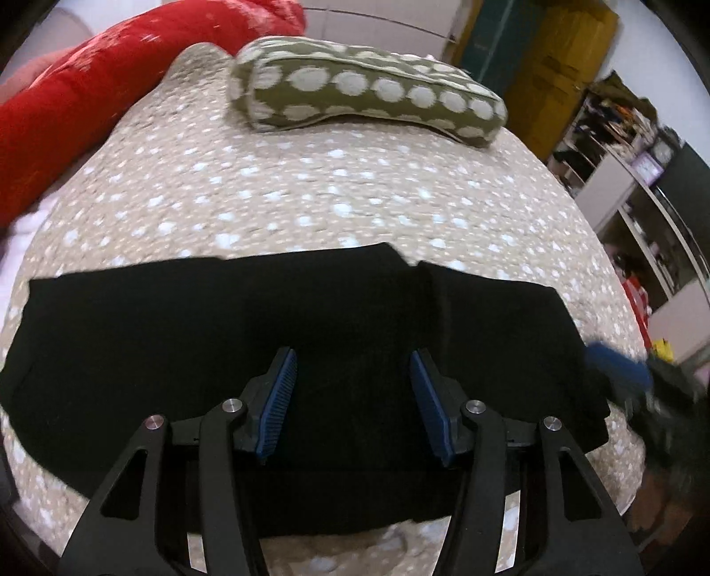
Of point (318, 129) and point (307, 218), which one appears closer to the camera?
point (307, 218)

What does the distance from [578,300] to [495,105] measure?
1.009ft

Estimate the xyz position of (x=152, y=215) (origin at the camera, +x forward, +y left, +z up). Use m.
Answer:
(0.179, 0.166, 0.063)

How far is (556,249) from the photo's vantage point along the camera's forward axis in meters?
0.260

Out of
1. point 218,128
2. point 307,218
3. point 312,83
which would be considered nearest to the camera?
point 307,218

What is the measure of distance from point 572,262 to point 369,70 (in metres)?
0.340

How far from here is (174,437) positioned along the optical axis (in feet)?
0.215

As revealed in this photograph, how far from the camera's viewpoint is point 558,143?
1625mm

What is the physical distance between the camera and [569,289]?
228 millimetres

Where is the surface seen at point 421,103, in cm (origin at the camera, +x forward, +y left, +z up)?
(29.2, -9.3, 24.8)

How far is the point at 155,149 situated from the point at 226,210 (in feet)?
0.603

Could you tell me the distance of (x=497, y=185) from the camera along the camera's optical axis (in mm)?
310

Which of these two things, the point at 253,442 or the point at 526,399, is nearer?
the point at 253,442

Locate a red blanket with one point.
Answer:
[88,97]

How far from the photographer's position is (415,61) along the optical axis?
345mm

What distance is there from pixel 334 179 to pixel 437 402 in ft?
0.713

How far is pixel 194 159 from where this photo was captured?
233mm

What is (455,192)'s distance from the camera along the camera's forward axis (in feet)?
0.888

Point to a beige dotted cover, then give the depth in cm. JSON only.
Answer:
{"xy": [311, 186], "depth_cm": 22.9}
